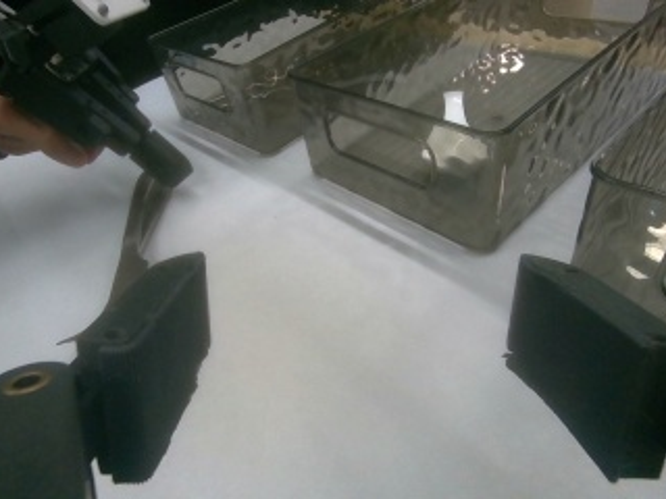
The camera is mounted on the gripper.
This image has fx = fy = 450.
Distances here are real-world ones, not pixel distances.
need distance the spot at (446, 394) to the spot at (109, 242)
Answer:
250 millimetres
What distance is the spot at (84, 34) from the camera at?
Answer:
255 millimetres
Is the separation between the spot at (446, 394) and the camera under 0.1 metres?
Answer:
no
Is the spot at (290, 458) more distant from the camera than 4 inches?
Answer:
yes
